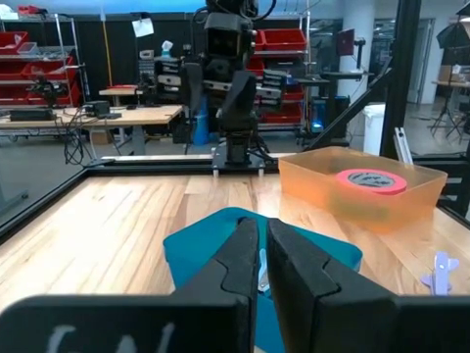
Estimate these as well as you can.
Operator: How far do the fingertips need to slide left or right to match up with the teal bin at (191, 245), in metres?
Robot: left 0.062
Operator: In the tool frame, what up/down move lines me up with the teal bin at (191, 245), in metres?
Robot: down 0.144
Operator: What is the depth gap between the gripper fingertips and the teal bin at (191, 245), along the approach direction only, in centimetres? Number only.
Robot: 22.8
